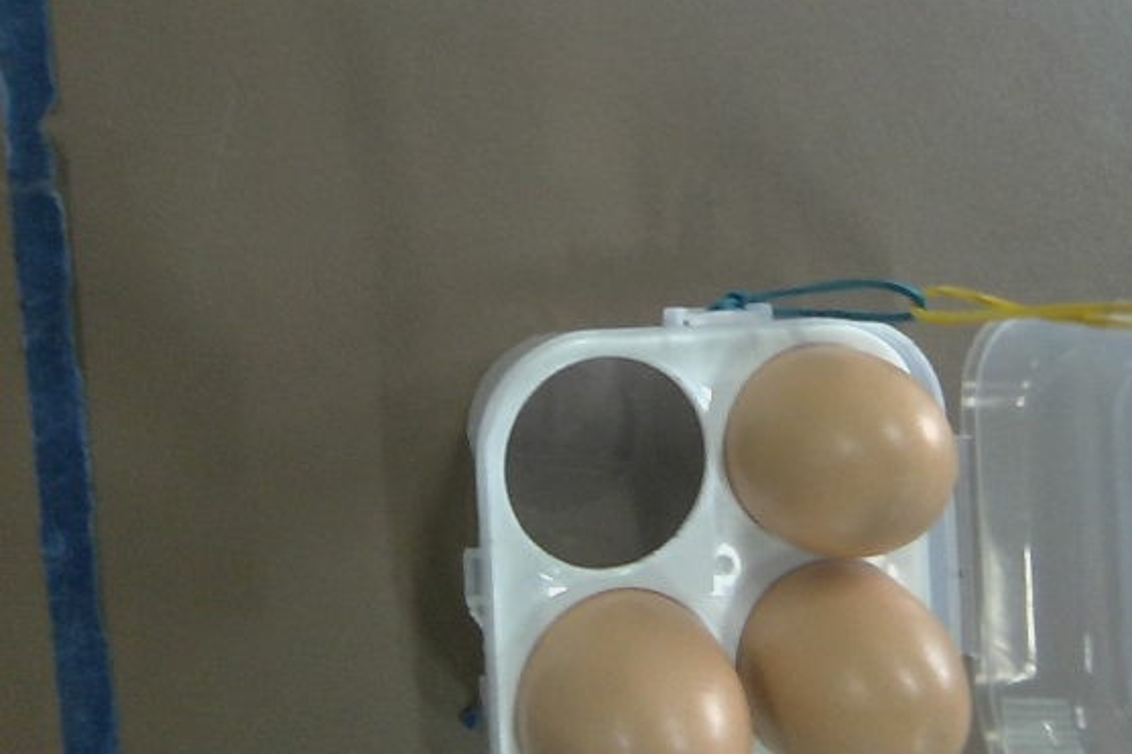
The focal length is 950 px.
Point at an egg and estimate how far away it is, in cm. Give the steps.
Location: (631, 677)
Edges: (523, 671), (734, 671)
Apparent size = 734 - 523 = 211 px
True size ~ 4.1 cm
Distance = focal length * true size / apparent size = 950 * 4.1 / 211 = 18.5 cm
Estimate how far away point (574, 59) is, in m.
0.225
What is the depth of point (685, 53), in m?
0.233
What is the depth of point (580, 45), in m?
0.225
